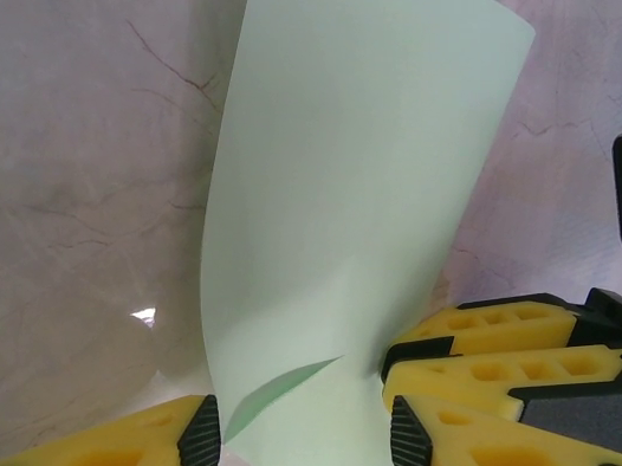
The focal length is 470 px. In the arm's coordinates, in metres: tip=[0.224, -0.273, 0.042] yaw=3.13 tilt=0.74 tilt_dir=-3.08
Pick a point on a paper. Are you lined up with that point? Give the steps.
Paper: pixel (376, 69)
Where the gripper would land if it went straight down: (230, 359)
Gap right in the image ≈ 0.044 m
Gap up in the image ≈ 0.064 m
Image right, in the arm's axes = (cos(yaw), sin(yaw)) = (cos(3.13), sin(3.13)) = (-1.000, 0.012)
Image up, in the arm's axes = (-sin(yaw), cos(yaw)) = (-0.012, -1.000)
Move = gap right · image right + gap up · image up = 0.044 · (-1.000, 0.012) + 0.064 · (-0.012, -1.000) = (-0.045, -0.063) m
New position = tip + move = (0.224, -0.273) + (-0.045, -0.063) = (0.179, -0.336) m
Distance to move = √((-0.045)² + (-0.063)²) = 0.077 m
Lined up (within 0.02 m)? 0.077 ≥ 0.02, so no
